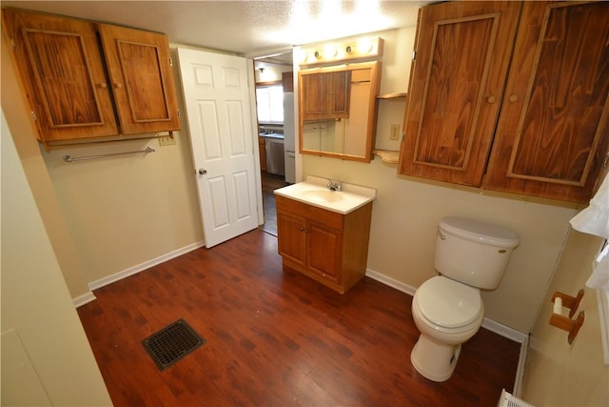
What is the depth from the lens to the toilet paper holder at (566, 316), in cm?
96.9
